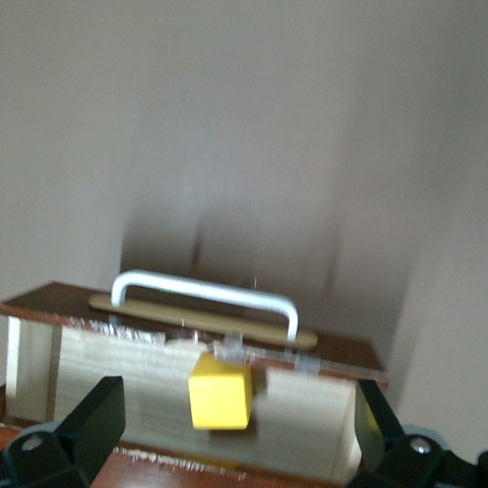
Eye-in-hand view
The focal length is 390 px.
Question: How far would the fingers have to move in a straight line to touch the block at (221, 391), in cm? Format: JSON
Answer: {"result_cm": 19}

